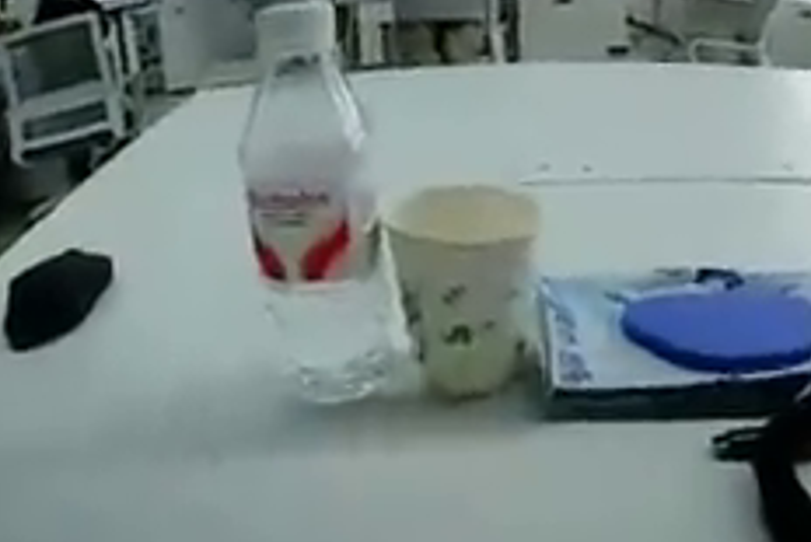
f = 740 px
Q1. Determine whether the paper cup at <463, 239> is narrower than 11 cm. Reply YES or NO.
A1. YES

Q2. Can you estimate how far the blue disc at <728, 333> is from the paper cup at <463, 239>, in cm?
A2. It comes to 14.2 cm.

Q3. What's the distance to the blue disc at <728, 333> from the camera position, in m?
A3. Estimated at 0.354 m.

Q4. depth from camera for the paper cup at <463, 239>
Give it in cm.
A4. About 31.1 cm.

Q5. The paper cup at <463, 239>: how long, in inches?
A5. It measures roughly 3.8 in.

